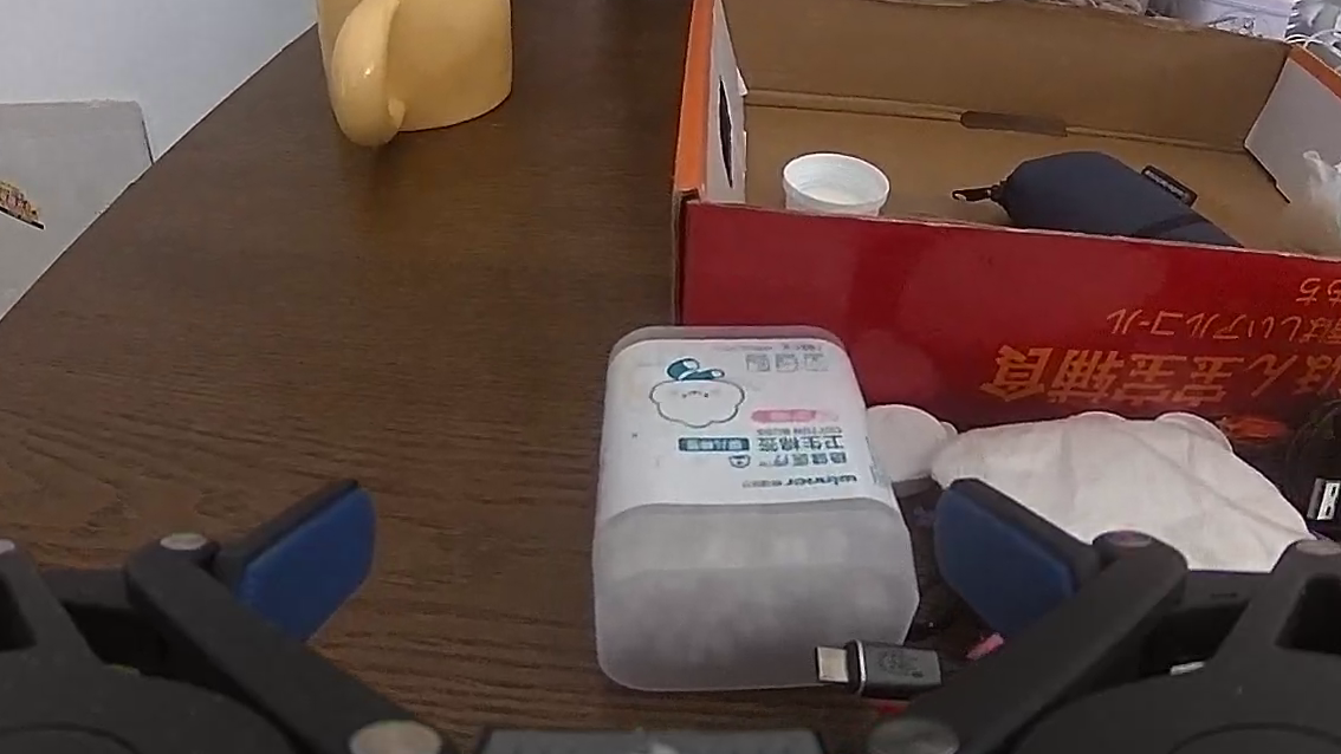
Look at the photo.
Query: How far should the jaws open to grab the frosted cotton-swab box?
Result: About 0.062 m across.
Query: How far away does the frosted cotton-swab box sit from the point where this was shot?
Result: It's 0.170 m away.
